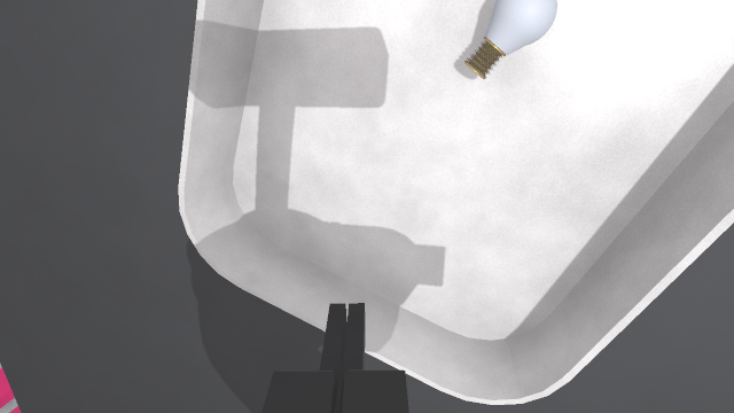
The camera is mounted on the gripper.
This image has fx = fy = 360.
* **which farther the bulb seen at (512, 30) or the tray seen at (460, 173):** the tray
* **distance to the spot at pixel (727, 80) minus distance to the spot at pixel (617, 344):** -2.4 inches
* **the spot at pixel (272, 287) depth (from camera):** 8.0 inches
